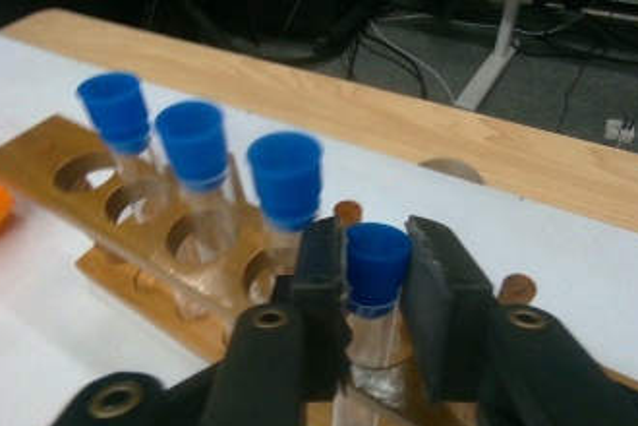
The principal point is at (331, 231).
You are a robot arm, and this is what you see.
<question>What is the 3D position of the blue-capped tube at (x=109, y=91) relative to the camera, given as x, y, z in m with axes x forward, y right, z up?</question>
<answer>0.113, -0.060, 0.038</answer>
